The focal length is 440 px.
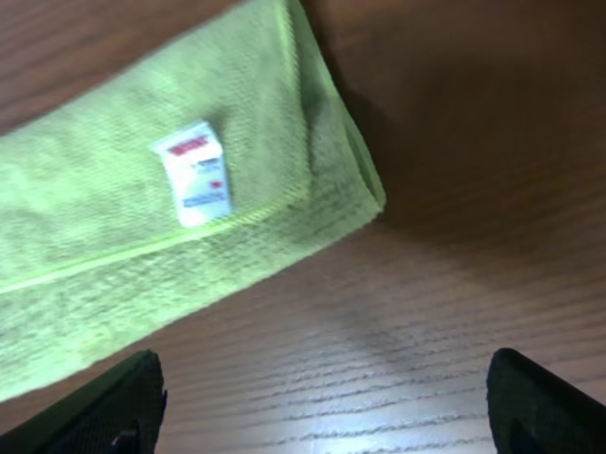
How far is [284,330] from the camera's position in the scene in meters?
0.18

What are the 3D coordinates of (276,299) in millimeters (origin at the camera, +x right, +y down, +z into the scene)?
(-11, 30, 184)

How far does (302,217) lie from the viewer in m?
0.16

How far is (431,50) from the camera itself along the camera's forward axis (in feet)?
0.54

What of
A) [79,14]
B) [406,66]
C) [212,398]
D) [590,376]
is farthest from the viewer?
[79,14]

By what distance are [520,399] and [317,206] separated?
0.312 feet

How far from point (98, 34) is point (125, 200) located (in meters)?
0.10

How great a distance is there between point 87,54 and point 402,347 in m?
0.21

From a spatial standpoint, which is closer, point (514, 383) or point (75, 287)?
point (514, 383)

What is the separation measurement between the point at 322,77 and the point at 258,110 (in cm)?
2.7

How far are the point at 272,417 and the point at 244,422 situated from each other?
14mm

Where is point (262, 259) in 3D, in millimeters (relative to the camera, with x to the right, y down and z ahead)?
(-15, 12, 165)

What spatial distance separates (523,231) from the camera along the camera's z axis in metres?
0.15

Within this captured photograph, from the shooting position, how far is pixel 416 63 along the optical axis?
6.58 inches

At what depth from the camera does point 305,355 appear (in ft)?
0.59

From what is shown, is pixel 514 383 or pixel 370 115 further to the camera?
pixel 370 115

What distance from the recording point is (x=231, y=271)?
16.9 cm

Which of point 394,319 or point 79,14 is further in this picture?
point 79,14

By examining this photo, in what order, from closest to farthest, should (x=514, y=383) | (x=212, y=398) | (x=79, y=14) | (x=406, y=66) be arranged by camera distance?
(x=514, y=383), (x=406, y=66), (x=212, y=398), (x=79, y=14)

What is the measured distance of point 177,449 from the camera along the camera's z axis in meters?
0.20

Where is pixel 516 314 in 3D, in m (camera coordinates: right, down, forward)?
(0.077, 0.031, 0.153)

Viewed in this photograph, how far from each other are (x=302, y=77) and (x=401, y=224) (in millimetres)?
68

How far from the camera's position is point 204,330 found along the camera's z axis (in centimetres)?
19.5
